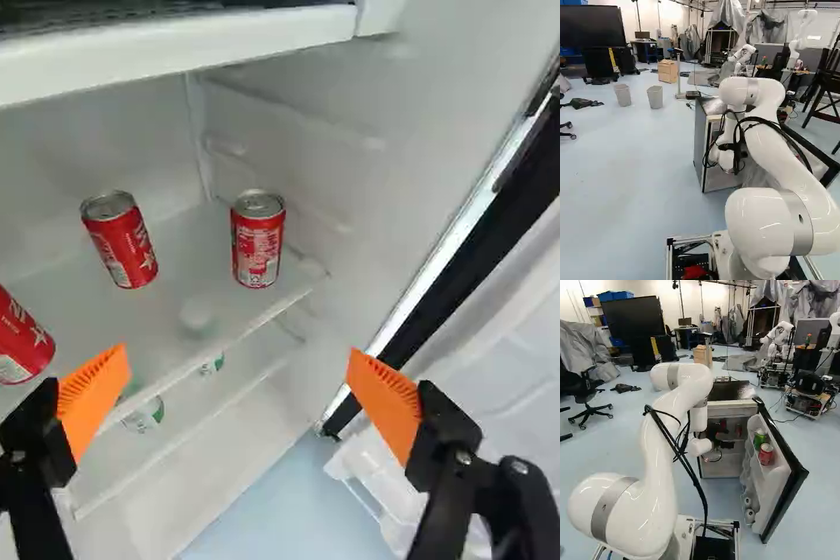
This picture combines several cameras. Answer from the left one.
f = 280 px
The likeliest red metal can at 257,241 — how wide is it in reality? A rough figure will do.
About 54 millimeters, judging by the image.

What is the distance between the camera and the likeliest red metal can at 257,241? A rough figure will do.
The depth is 282 millimeters.

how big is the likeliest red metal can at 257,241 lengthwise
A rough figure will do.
It comes to about 111 millimeters.

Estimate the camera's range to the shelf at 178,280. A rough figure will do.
357 millimeters from the camera.

